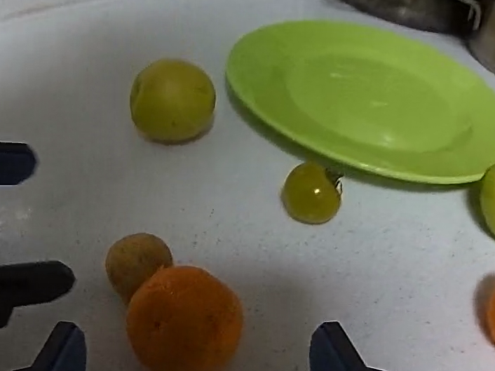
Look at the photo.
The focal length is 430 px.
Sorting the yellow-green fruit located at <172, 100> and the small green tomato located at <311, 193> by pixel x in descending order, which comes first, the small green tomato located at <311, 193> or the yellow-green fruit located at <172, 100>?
The small green tomato.
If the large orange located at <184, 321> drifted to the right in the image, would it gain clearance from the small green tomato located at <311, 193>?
No.
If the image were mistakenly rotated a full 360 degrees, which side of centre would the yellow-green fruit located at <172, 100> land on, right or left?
Left.
